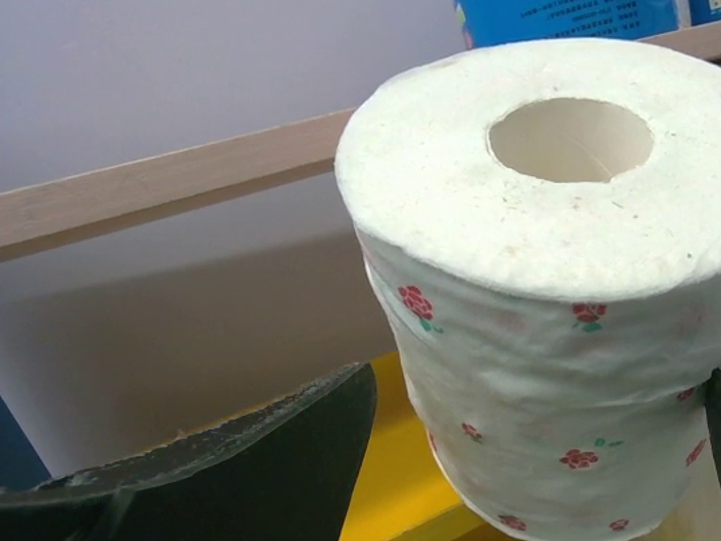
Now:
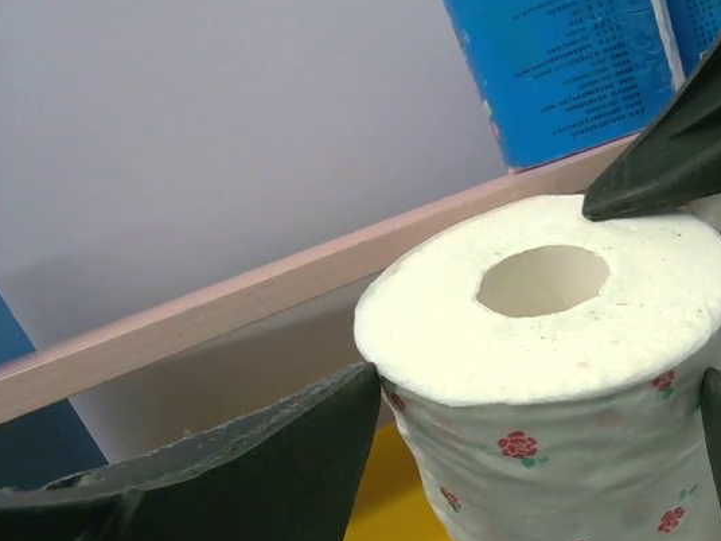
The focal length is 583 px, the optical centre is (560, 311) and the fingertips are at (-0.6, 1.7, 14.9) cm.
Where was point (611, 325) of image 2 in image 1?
[582, 221]
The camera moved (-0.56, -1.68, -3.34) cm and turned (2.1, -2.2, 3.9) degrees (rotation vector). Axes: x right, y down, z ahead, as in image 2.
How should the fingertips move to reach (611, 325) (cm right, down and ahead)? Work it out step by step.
Match in image 1: (582, 221)
Lens distortion: small
With the camera's turn undone = (582, 221) rotated by (-2.1, 2.2, -3.9) degrees = (599, 241)
Disparity in y = 241 - 325 = -84 px
Pixels from centre = 241 - 311 = -70 px
Depth = (focal length * move down - pixels from centre * move ahead) / disparity = (583 * (-1.68) - (-70) * (-3.34)) / (-84) = (-979.44 - 233.8) / (-84) = -1213.24 / (-84) = 14.4 cm
Right of the camera = (x - centre x) * depth / focal length = (611 - 560) * 14.4 / 583 = 1.3 cm
Down from the camera = (y - centre y) * depth / focal length = (325 - 311) * 14.4 / 583 = 0.3 cm
From the fingertips = (right, down, depth) - fingertips = (1.3, 0.3, 14.4) - (-0.6, 1.7, 14.9) = (1.9, -1.4, -0.5) cm
Between the fingers? maybe
